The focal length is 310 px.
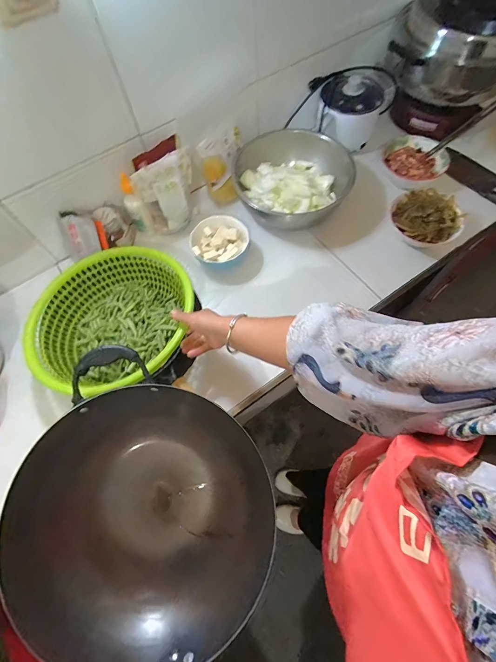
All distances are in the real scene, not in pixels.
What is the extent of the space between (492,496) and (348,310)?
27.3cm

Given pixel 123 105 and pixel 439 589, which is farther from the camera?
pixel 123 105

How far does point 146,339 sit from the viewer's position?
658 mm

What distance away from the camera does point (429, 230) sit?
0.716 metres

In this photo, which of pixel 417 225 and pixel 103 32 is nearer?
pixel 103 32

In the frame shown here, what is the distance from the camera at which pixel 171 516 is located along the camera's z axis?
0.486 meters

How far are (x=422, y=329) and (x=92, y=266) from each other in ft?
2.313

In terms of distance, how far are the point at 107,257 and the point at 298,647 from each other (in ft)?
4.590

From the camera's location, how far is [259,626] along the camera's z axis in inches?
43.28

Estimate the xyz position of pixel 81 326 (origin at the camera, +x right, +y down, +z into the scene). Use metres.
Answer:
(-0.400, -0.012, 0.746)

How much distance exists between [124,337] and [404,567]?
0.595 metres

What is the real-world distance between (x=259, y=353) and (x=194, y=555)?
318mm

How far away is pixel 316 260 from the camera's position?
77.9 cm

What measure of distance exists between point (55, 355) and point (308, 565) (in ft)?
3.683

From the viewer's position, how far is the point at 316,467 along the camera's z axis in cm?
120.4

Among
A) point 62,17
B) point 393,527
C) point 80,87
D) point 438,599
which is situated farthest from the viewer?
point 80,87

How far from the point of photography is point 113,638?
39.4 cm

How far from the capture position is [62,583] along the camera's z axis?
16.08 inches

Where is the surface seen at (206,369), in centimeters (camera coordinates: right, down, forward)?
(-8.8, 8.1, 65.6)

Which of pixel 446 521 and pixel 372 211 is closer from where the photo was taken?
pixel 446 521

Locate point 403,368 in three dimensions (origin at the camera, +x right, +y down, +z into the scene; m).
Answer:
(0.135, 0.032, 0.270)

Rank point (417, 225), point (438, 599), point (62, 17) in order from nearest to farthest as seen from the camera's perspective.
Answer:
point (438, 599)
point (62, 17)
point (417, 225)

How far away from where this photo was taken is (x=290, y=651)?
1063mm
